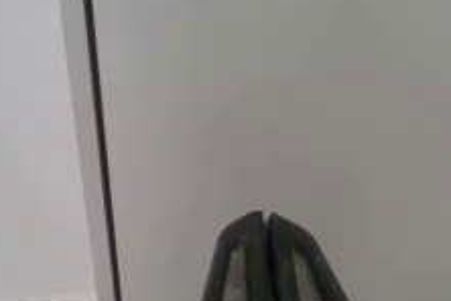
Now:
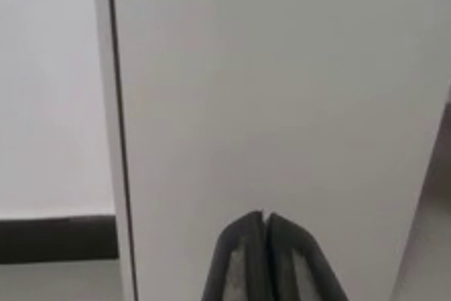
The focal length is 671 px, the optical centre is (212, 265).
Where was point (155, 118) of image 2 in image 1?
[152, 281]
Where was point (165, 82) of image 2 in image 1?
[166, 239]
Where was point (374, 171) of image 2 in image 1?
out of view
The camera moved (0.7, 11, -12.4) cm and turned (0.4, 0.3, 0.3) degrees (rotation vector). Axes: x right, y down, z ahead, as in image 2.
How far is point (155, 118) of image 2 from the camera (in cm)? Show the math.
In image 1: (152, 281)
Lens distortion: small
Corrected for the turn = (152, 281) rotated by (-0.4, -0.3, -0.3) degrees = (149, 286)
Disparity in y = 286 − 118 = 168 px
Pixels from centre = 286 − 265 = 21 px
Depth = (focal length × move down − pixels from centre × move ahead) / disparity = (671 × 11 − 21 × (-12.4)) / 168 = (7381 − (-260.4)) / 168 = 7641.4 / 168 = 45.5 cm
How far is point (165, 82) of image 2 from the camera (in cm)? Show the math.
In image 1: (166, 239)
Lens distortion: small
Corrected for the turn = (166, 239) rotated by (-0.4, -0.3, -0.3) degrees = (162, 244)
Disparity in y = 244 − 82 = 162 px
Pixels from centre = 244 − 265 = -21 px
Depth = (focal length × move down − pixels from centre × move ahead) / disparity = (671 × 11 − (-21) × (-12.4)) / 162 = (7381 − 260.4) / 162 = 7120.6 / 162 = 44.0 cm
